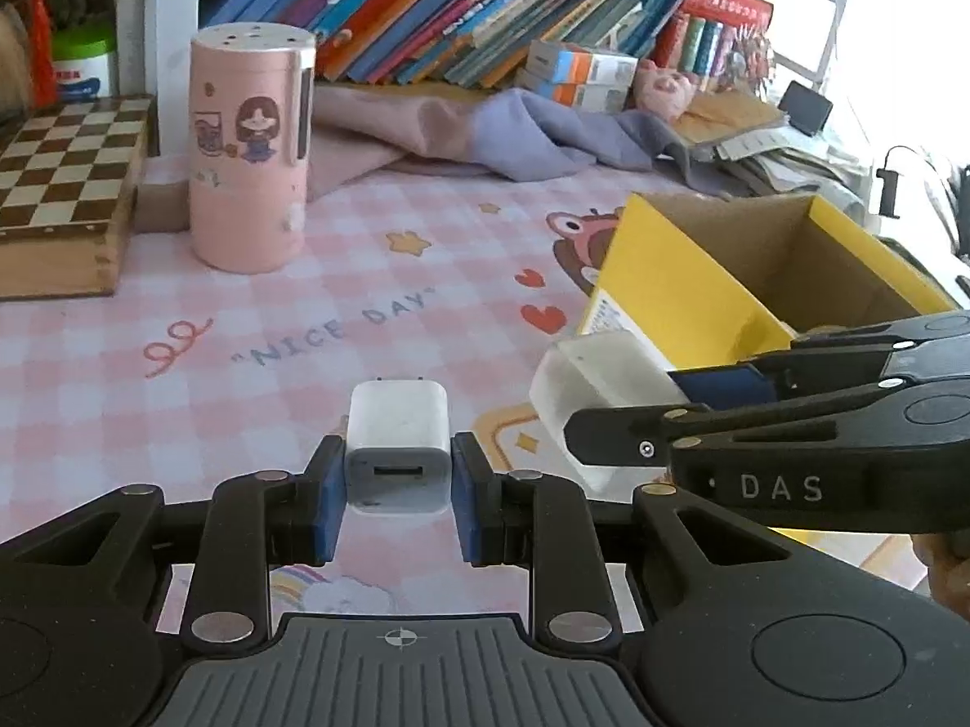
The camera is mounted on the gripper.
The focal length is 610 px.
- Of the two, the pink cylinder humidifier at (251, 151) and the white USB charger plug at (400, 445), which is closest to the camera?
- the white USB charger plug
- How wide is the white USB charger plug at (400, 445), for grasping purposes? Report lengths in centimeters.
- 2.4 cm
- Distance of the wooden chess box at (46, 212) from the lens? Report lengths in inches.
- 14.6 in
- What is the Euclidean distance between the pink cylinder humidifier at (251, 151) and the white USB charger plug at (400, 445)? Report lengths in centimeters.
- 28.8 cm
